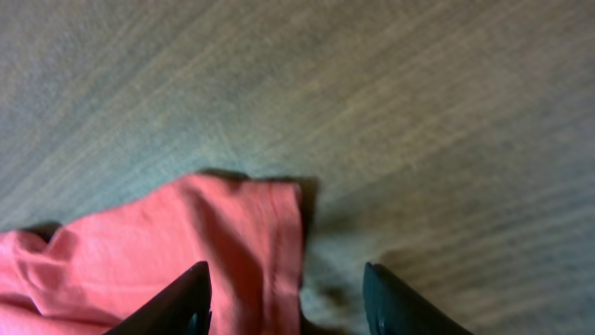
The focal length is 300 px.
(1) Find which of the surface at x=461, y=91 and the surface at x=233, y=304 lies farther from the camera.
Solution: the surface at x=233, y=304
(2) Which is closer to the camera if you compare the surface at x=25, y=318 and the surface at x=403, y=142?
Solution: the surface at x=403, y=142
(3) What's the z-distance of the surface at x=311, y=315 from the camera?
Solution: approximately 0.109 m
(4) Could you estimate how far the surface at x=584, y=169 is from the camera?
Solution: approximately 0.077 m
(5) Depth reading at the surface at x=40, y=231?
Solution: approximately 0.183 m
